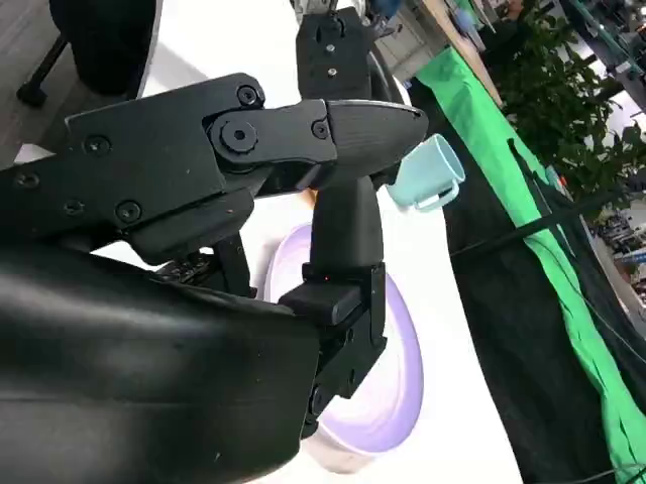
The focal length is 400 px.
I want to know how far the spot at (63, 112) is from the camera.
~33.7 inches
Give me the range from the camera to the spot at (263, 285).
~10.7 inches
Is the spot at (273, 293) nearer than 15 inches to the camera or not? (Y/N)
Y
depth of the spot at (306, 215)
~13.9 inches
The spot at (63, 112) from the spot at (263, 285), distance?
~33.3 inches
